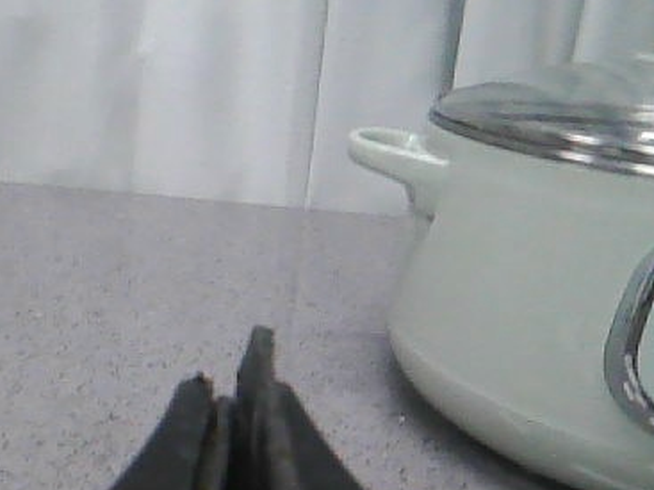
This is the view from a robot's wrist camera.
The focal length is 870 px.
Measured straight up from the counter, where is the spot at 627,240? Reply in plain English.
Its height is 0.110 meters.
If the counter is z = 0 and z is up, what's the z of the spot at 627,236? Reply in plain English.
Its height is 0.111 meters.
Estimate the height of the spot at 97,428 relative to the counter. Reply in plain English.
It's 0.000 meters up.
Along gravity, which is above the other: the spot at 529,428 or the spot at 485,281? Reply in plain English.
The spot at 485,281 is higher.
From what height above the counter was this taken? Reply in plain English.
It's 0.180 meters up.
